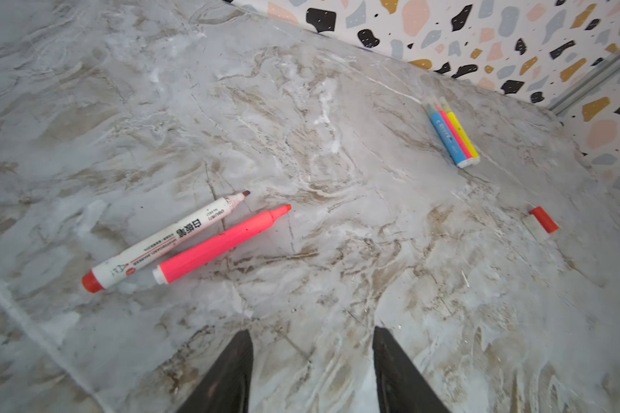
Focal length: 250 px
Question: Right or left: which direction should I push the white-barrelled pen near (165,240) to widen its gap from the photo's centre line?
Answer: left

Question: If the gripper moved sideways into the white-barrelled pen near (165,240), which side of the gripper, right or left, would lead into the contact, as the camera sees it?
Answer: left

